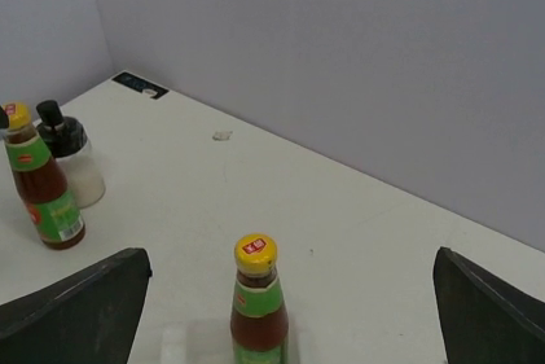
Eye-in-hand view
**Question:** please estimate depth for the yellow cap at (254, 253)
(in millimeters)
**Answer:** around 387 millimeters

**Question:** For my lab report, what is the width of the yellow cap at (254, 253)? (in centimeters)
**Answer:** around 3.1 centimeters

